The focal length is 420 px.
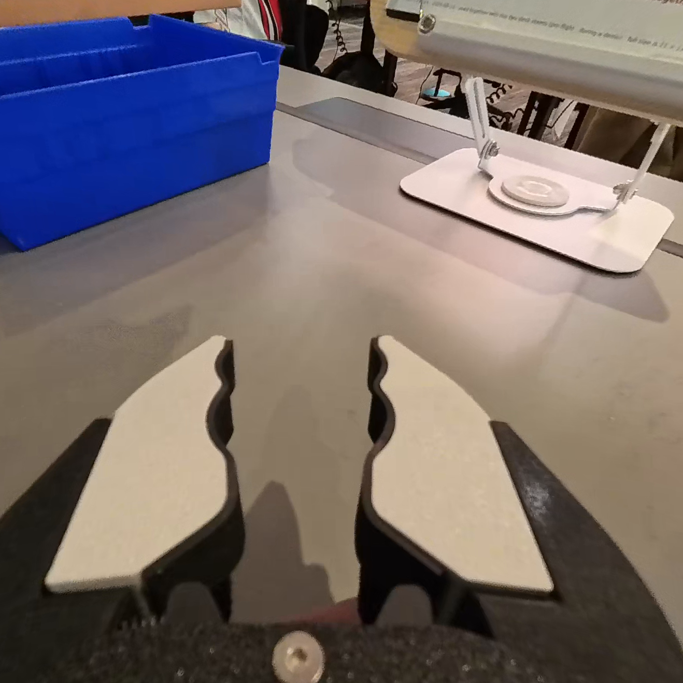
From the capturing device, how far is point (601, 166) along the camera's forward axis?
535 mm

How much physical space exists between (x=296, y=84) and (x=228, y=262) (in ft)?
1.702

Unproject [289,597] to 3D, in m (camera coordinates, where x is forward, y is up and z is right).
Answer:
(0.157, -0.102, -0.021)

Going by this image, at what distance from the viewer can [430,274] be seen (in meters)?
0.336

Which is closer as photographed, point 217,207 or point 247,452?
point 247,452

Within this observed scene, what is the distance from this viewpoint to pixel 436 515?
7.1cm

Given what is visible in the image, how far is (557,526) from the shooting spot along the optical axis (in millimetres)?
71

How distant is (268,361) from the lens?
250 mm

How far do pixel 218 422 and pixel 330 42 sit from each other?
14.423 feet

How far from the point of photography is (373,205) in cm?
41.5

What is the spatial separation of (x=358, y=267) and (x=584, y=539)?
281 mm

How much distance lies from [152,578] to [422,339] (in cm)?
23.8

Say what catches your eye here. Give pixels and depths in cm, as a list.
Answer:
- grey table [344, 294]: 30.8 cm

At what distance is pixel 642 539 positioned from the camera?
0.195 m

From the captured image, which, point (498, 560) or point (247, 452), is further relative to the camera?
point (247, 452)

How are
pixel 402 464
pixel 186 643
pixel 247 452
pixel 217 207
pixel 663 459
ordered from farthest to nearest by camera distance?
pixel 217 207
pixel 663 459
pixel 247 452
pixel 402 464
pixel 186 643

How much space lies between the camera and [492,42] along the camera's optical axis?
0.306 m

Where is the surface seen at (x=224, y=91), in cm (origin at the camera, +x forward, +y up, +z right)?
(37.0, 21.4, -10.4)
